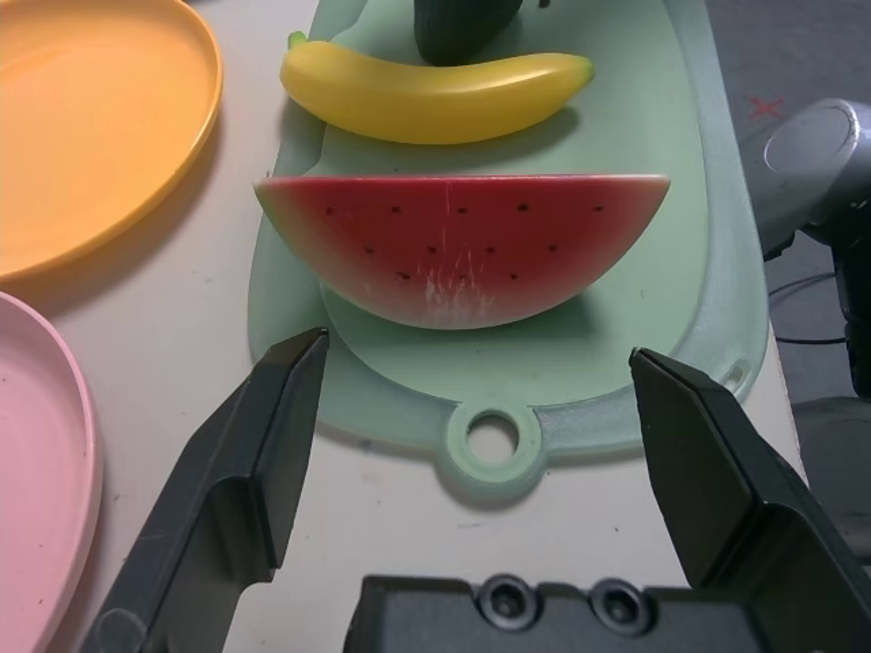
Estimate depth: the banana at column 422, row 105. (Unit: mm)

That's 240 mm.

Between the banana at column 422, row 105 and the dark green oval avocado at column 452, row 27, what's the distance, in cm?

I get 6.0 cm.

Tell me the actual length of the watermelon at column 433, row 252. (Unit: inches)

Estimated 4.1 in.

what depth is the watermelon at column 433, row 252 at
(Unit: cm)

17.0 cm from the camera.

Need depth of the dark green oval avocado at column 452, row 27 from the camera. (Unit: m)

Approximately 0.268 m.

